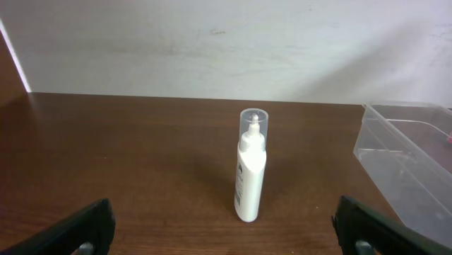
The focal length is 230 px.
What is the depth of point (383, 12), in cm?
51.1
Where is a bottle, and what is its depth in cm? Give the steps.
Pixel: (251, 154)
Endpoints: (237, 164), (264, 166)
Apparent size = sqrt((264 - 237)^2 + (166 - 164)^2) = 27 px
Real size: about 3.0 cm
Distance = focal length * real size / apparent size = 230 * 3.0 / 27 = 25.6 cm
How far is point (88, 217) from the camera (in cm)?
7.8
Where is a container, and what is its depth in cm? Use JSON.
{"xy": [402, 151], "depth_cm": 29.0}
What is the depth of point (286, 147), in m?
0.44
